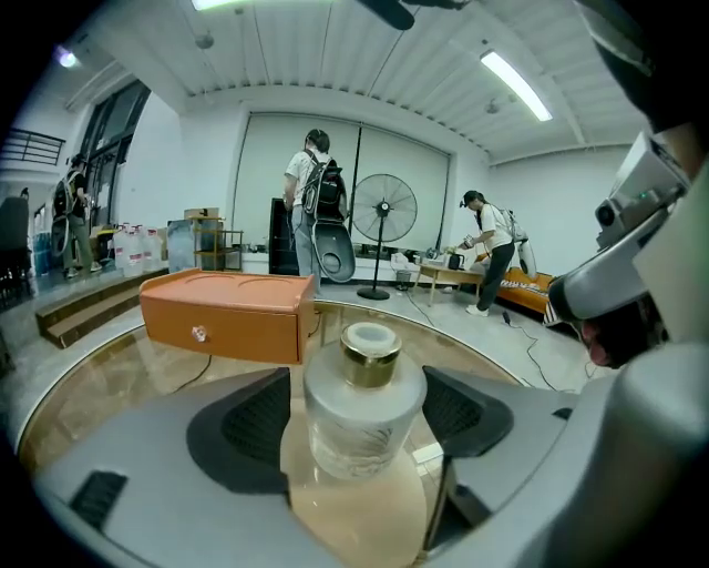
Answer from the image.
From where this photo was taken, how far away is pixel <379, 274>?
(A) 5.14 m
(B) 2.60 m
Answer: (B)
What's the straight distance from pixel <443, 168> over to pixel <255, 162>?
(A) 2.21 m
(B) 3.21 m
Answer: (B)
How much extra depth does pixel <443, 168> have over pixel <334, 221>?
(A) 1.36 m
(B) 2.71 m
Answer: (A)
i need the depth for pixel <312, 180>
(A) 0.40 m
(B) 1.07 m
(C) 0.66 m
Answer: (B)
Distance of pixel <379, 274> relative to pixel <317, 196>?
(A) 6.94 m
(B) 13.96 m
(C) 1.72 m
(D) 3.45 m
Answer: (C)
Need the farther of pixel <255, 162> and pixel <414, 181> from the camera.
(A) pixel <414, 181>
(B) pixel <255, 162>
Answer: (A)
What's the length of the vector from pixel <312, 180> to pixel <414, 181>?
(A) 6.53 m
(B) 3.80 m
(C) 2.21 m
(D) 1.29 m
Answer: (C)
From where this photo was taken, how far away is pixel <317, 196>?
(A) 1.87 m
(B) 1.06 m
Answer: (B)
